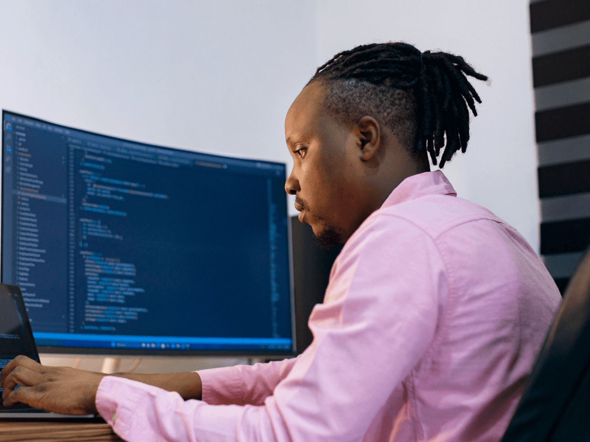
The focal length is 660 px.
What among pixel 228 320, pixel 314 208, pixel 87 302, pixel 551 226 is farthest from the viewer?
pixel 551 226

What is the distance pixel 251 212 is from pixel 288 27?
2.79 feet

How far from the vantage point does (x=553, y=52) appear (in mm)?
1881

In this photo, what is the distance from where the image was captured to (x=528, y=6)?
1.92 m

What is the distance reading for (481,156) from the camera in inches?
76.2

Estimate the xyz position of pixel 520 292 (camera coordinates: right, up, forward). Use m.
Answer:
(0.26, -0.08, 0.76)

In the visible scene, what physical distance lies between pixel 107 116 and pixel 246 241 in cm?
47

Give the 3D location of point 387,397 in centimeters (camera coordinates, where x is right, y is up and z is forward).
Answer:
(9, -18, 67)

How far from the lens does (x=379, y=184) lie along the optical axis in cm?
94

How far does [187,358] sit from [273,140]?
33.3 inches

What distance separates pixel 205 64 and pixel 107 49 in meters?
0.32

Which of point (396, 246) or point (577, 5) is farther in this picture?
point (577, 5)

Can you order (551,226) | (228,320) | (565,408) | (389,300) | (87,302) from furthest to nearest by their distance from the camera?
(551,226), (228,320), (87,302), (389,300), (565,408)

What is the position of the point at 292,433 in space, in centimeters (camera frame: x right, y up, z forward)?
(0, -21, 64)

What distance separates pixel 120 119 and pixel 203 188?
0.32m

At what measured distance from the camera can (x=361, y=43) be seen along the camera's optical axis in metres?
2.21

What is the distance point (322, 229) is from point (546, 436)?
20.7 inches

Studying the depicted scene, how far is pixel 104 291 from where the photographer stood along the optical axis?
1.31m

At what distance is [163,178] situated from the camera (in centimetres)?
146

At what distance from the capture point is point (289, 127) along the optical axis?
3.37 feet

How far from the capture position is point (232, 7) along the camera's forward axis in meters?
1.99

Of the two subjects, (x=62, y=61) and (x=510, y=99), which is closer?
(x=62, y=61)

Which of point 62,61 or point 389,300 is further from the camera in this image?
point 62,61
